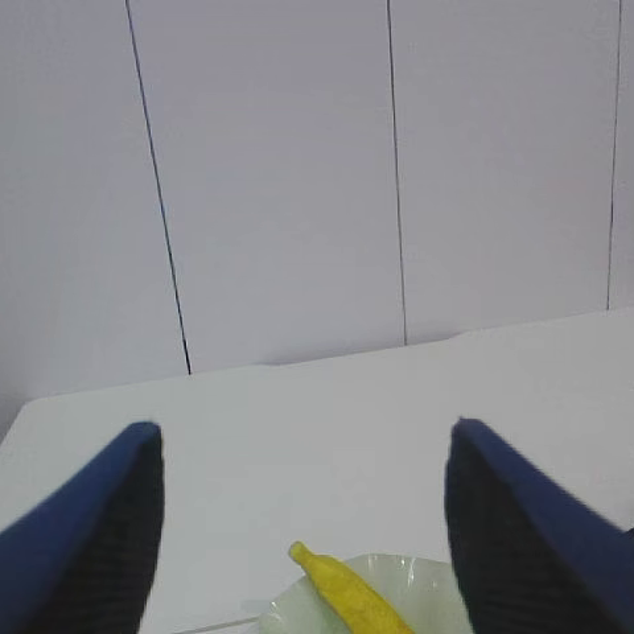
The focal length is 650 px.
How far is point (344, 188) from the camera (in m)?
1.076
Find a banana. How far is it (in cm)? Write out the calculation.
Pixel: (359, 606)
Edges: (331, 607), (362, 579)
Size in the image = √((362 − 331)² + (607 − 579)²) = 42 px
Real size ≈ 3.3 cm
Distance = focal length × real size / size in the image = 650 × 3.3 / 42 = 51.1 cm
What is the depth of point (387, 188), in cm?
108.7
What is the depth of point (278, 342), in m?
1.144
